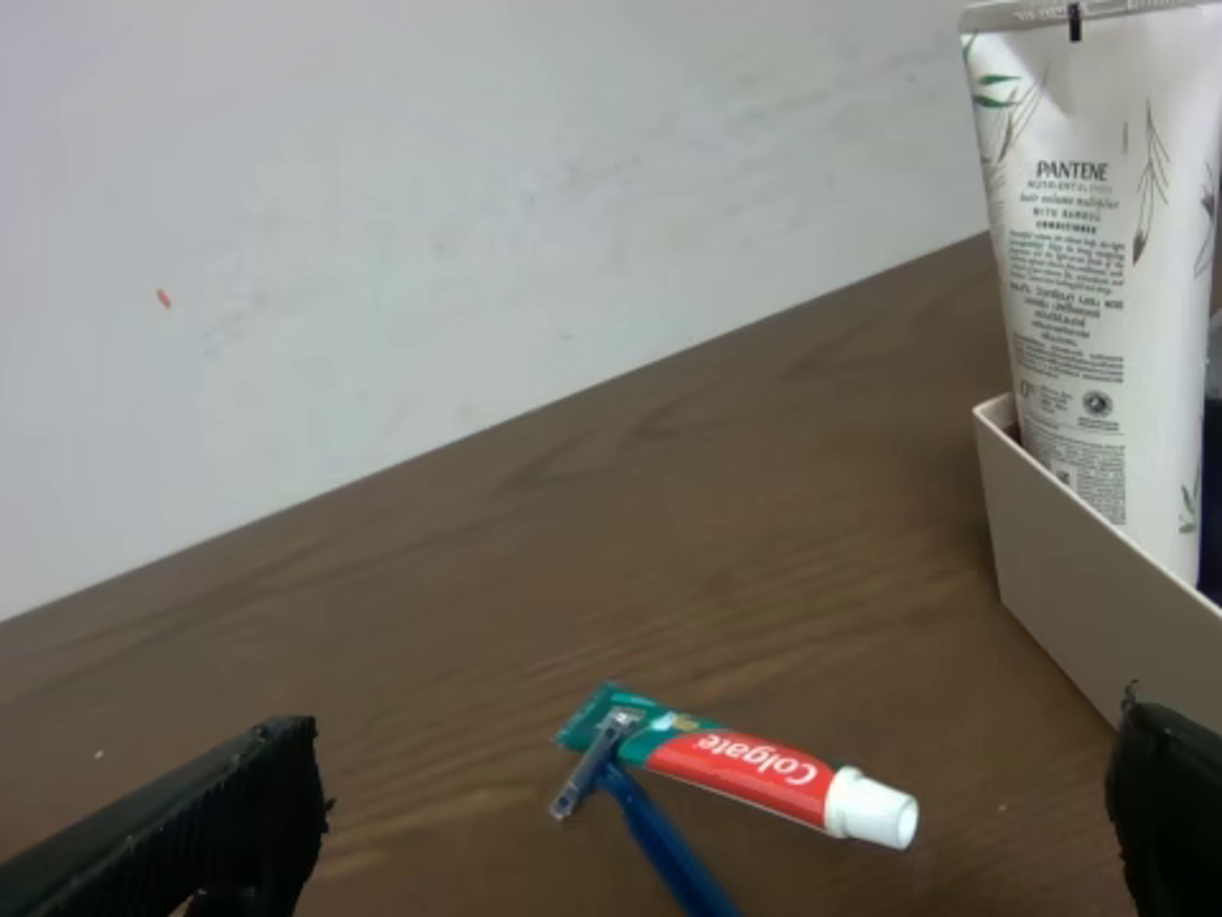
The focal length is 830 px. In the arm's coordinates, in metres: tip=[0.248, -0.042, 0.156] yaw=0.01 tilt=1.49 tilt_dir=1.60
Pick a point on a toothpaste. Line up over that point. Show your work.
Toothpaste: at (678, 747)
Going straight down, the gripper lands: below the image
Offset right in the image: about -0.050 m
Offset up in the image: about 0.136 m
Image right, in the arm's axes = (cos(yaw), sin(yaw)) = (cos(0.01), sin(0.01)) = (1.000, 0.010)
Image up, in the arm's axes = (-sin(yaw), cos(yaw)) = (-0.010, 1.000)
Move = offset right * image right + offset up * image up = -0.050 * (1.000, 0.010) + 0.136 * (-0.010, 1.000) = (-0.051, 0.136) m
Goal = tip + move = (0.248, -0.042) + (-0.051, 0.136) = (0.197, 0.094) m
Distance to move = sqrt((-0.051)^2 + 0.136^2) = 0.145 m
Lined up already (within 0.02 m)? 0.145 >= 0.02, so no
